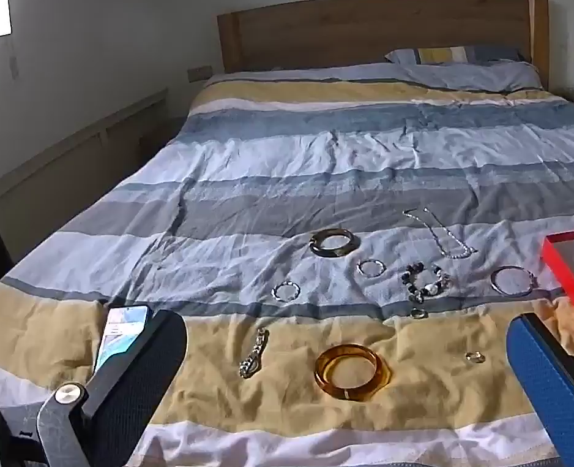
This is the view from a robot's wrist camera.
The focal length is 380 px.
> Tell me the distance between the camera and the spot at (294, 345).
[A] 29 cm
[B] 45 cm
[B]
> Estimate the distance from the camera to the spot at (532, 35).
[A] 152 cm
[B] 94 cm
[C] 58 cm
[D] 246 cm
[A]
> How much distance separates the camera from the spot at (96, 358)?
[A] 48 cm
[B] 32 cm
[A]
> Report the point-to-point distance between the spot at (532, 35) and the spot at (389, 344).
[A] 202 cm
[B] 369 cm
[A]
